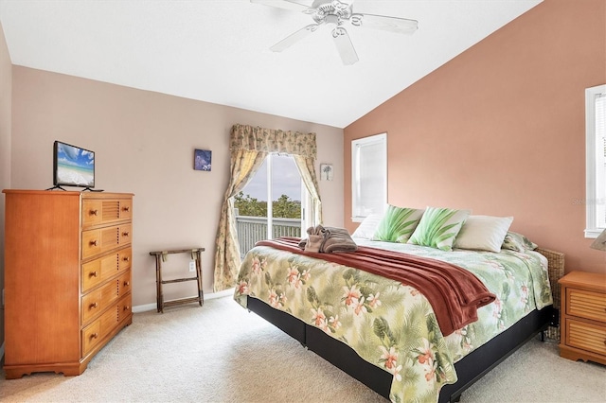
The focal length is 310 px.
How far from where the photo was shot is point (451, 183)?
146 inches

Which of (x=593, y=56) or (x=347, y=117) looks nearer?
(x=593, y=56)

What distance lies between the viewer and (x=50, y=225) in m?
2.11

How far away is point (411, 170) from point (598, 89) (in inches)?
75.4

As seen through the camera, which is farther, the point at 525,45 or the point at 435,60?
the point at 435,60

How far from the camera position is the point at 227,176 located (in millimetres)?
3916

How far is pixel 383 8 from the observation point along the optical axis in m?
2.71

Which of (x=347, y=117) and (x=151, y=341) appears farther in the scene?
(x=347, y=117)

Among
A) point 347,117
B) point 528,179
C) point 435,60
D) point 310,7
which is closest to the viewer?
point 310,7

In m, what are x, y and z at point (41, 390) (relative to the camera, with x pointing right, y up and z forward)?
(-1.65, -1.19, 1.95)

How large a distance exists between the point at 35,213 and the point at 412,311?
8.07 ft

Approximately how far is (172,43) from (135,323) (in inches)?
105

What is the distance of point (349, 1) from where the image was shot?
6.76 feet

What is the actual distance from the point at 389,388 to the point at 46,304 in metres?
2.26

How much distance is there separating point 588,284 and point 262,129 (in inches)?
140

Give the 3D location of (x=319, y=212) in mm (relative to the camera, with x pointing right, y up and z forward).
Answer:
(251, -165, 4688)

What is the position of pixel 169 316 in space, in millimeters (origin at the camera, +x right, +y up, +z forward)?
(-1392, -1195, 3209)

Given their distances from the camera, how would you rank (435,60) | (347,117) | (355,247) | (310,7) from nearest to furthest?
(310,7) → (355,247) → (435,60) → (347,117)

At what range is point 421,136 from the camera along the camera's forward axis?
3990 millimetres

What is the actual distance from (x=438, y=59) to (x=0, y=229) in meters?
4.56

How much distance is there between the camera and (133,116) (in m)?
3.29

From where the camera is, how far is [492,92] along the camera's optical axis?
10.8 feet

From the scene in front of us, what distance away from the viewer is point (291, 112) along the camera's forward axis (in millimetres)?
4305
